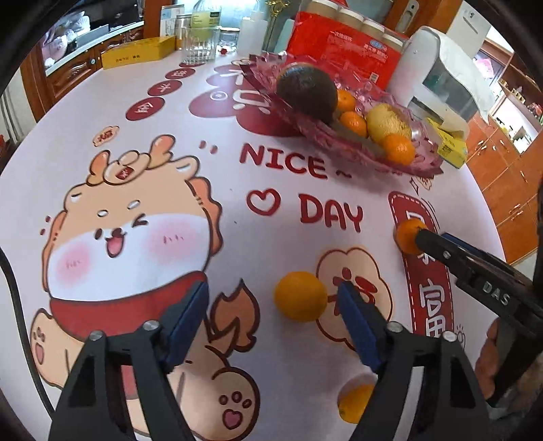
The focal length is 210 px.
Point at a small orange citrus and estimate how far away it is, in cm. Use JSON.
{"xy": [300, 296], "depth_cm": 11.7}
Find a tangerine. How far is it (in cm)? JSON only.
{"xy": [405, 236], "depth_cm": 17.1}
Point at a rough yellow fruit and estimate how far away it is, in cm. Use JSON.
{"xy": [387, 122], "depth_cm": 18.6}
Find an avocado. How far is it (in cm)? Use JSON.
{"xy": [307, 93], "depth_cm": 14.1}
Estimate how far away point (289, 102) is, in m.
0.15
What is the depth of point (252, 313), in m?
0.13
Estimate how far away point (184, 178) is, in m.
0.17
